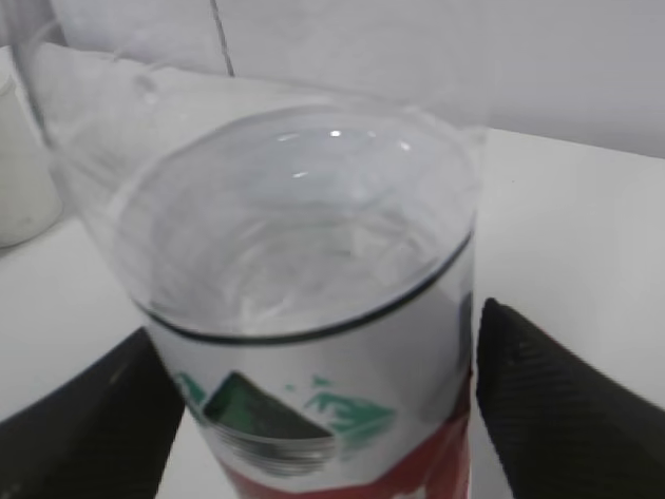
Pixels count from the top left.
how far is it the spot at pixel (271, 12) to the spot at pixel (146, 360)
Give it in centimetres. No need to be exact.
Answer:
About 38 cm
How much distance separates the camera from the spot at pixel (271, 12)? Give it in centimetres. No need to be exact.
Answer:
About 42 cm
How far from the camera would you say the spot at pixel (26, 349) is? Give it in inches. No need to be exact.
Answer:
About 10 in
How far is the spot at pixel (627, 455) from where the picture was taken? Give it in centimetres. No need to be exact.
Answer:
About 7 cm
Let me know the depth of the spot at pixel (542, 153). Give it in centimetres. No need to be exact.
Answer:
About 31 cm
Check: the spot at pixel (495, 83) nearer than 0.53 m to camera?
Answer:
Yes
